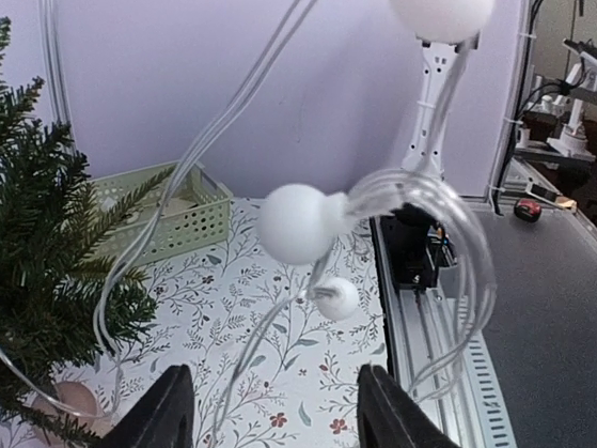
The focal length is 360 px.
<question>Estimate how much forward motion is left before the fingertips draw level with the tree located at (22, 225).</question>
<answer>0.103 m.</answer>
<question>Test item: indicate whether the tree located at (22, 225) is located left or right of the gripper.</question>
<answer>Left.</answer>
